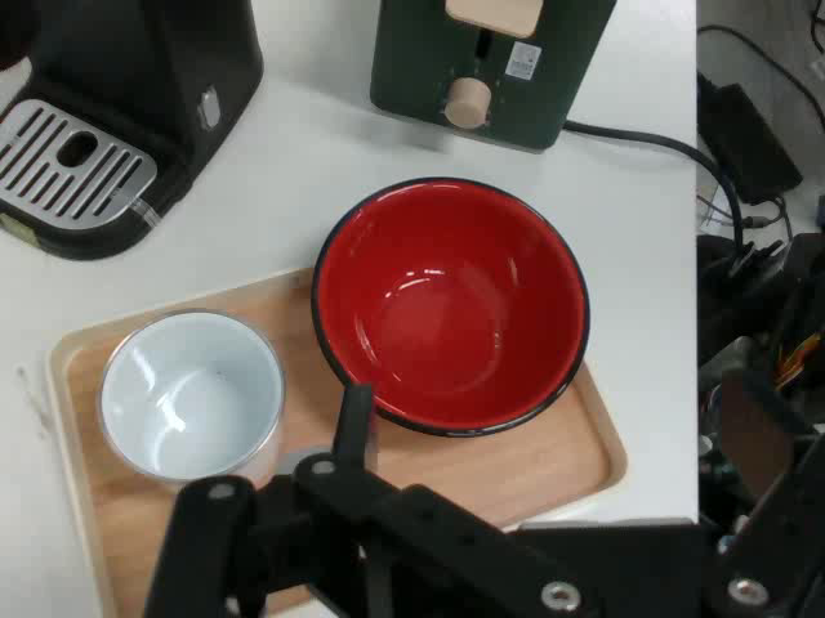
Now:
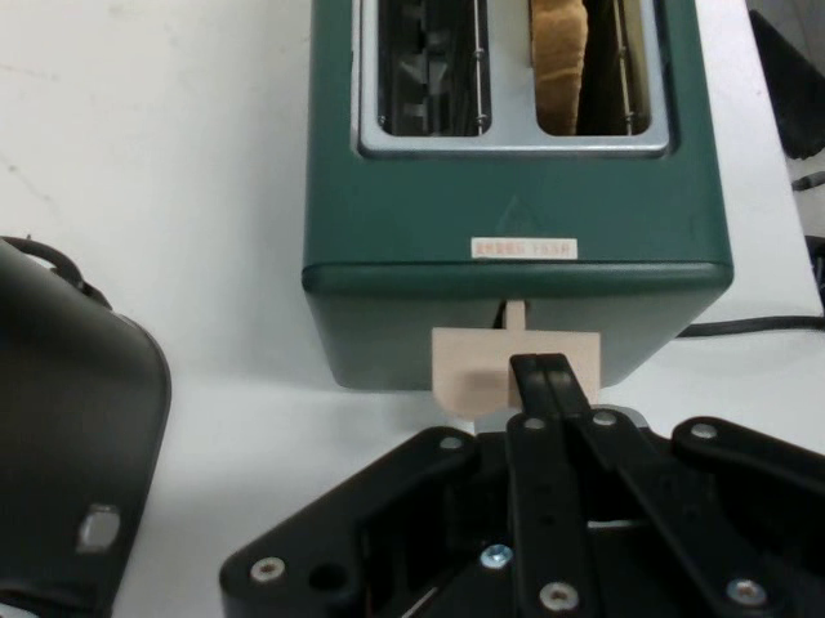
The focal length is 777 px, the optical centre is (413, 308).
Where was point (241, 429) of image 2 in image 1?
[301, 115]
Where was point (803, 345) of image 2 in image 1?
[673, 161]
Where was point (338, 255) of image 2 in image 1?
out of view
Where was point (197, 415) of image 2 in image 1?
[275, 100]
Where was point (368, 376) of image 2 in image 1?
[395, 83]
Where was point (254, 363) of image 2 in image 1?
[318, 83]
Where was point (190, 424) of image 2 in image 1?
[269, 104]
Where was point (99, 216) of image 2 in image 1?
out of view
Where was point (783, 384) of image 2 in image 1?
[654, 178]
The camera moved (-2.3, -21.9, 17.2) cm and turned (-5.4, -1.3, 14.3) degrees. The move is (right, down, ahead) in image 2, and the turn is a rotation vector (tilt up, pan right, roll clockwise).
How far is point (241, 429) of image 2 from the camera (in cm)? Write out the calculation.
Match in image 1: (301, 115)
Lens distortion: small
With the camera's turn undone = (301, 115) rotated by (5.4, 1.3, -14.3) degrees = (262, 69)
Disparity in y = 69 − 429 = -360 px
Pixels from centre = 69 − 308 = -239 px
Depth = (focal length × move down − pixels from centre × move ahead) / disparity = (777 × (-21.9) − (-239) × 17.2) / (-360) = (-17016.3 − (-4110.8)) / (-360) = -12905.5 / (-360) = 35.8 cm
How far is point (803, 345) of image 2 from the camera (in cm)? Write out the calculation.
Match in image 1: (673, 161)
Lens distortion: small
With the camera's turn undone = (673, 161) rotated by (5.4, 1.3, -14.3) degrees = (644, 18)
Disparity in y = 18 − 345 = -327 px
Pixels from centre = 18 − 308 = -290 px
Depth = (focal length × move down − pixels from centre × move ahead) / disparity = (777 × (-21.9) − (-290) × 17.2) / (-327) = (-17016.3 − (-4988)) / (-327) = -12028.3 / (-327) = 36.8 cm
